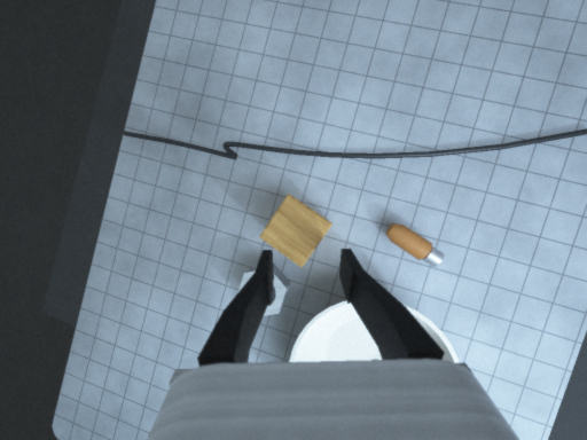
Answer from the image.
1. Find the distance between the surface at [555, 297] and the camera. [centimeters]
Around 19.3 cm.
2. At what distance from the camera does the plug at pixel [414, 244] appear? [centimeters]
That's 19.1 cm.
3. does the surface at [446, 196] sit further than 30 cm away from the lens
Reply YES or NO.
NO.
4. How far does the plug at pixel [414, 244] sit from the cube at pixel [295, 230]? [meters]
Just about 0.095 m.
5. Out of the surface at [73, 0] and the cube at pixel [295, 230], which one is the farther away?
I'd go with the surface at [73, 0].
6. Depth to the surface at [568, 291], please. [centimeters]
Maybe 19.2 cm.
